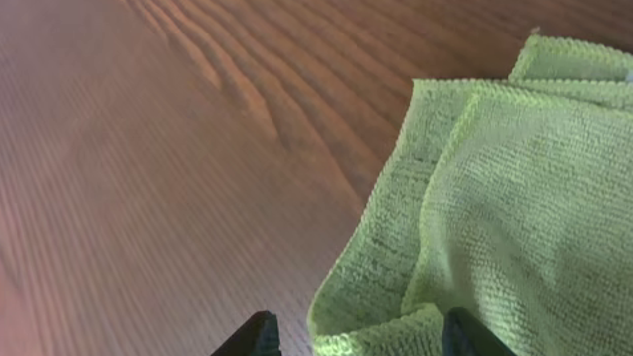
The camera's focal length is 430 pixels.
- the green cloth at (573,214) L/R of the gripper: right
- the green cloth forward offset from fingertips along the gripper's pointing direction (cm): 5.4
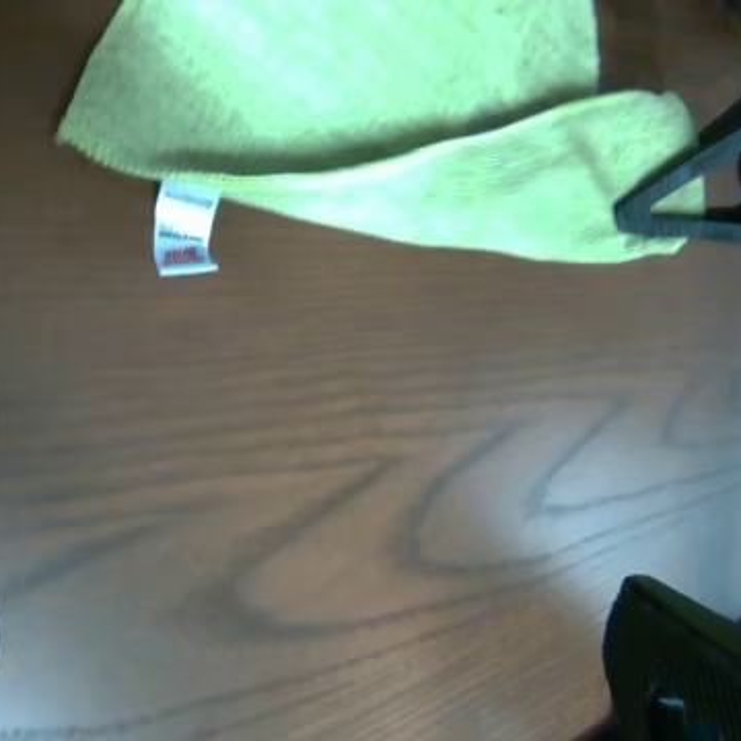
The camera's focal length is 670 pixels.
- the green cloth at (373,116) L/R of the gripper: right
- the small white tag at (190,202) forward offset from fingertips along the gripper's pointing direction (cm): 17.5
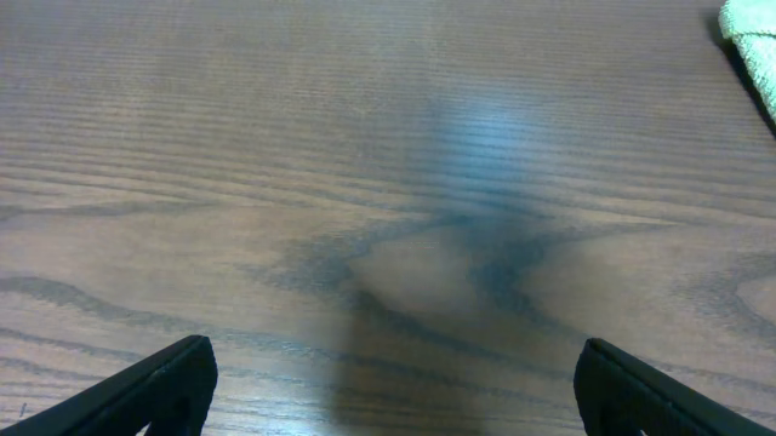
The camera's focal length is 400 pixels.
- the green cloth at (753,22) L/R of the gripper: right
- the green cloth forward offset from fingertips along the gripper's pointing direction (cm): 21.6
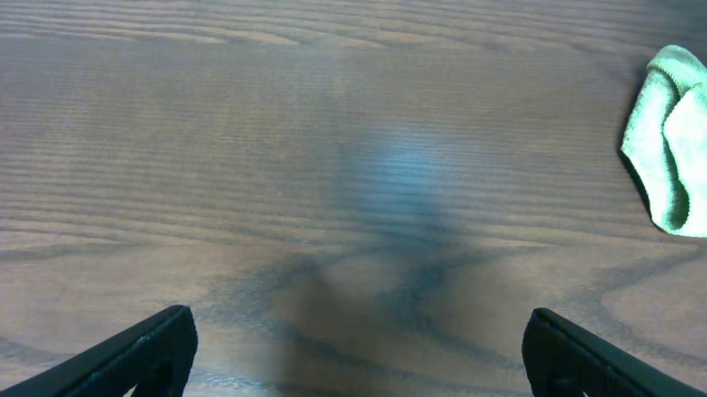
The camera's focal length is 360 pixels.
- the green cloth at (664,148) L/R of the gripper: right
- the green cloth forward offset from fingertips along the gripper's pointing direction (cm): 18.0
